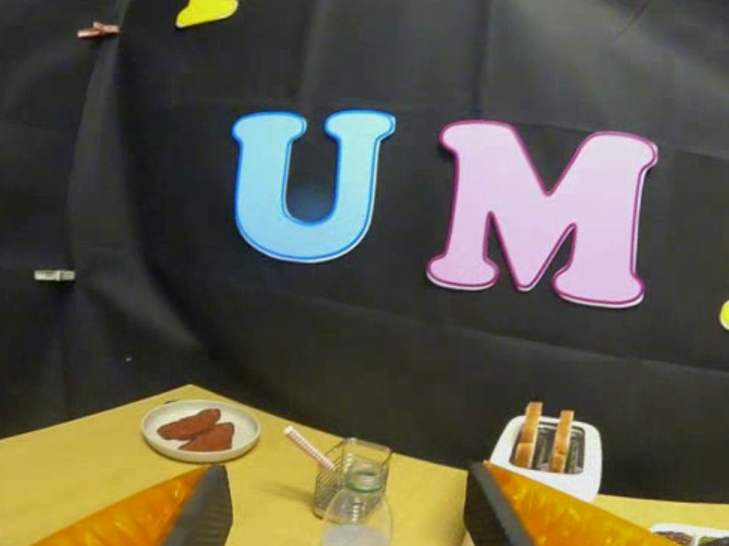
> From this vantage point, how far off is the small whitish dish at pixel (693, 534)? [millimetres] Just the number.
433
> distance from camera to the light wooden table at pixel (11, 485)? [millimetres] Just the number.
505
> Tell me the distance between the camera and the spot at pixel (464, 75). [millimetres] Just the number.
764
